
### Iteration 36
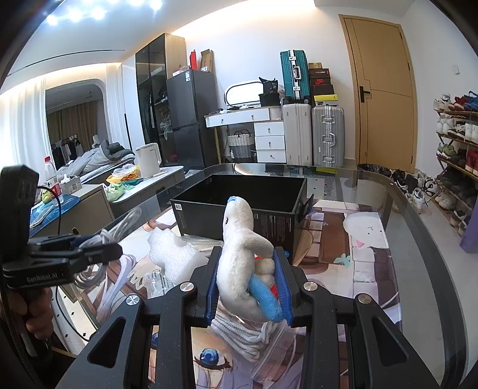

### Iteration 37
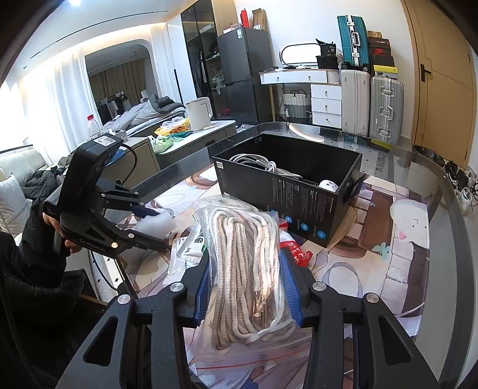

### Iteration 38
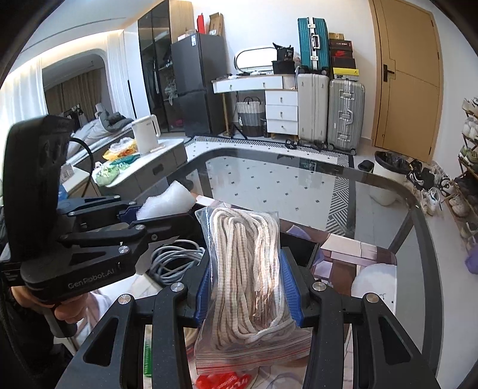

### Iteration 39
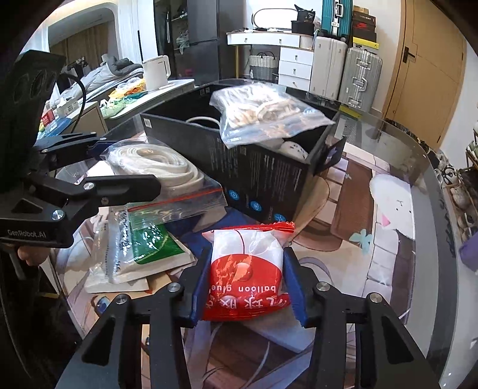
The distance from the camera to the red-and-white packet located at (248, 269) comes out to 0.10 metres.
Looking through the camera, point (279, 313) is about 0.11 metres away.
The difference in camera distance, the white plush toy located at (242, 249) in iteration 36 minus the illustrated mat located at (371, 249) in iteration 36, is -0.12 metres.
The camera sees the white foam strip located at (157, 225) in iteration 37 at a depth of 0.22 metres.
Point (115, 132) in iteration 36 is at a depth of 2.65 metres.
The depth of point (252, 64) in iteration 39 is 1.65 metres.
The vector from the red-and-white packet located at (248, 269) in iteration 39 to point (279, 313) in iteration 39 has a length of 0.04 metres.
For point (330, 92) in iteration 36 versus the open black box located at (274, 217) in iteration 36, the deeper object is point (330, 92) in iteration 36.
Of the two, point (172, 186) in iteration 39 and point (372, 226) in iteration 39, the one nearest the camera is point (172, 186) in iteration 39.
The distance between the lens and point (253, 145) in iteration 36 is 2.13 metres.
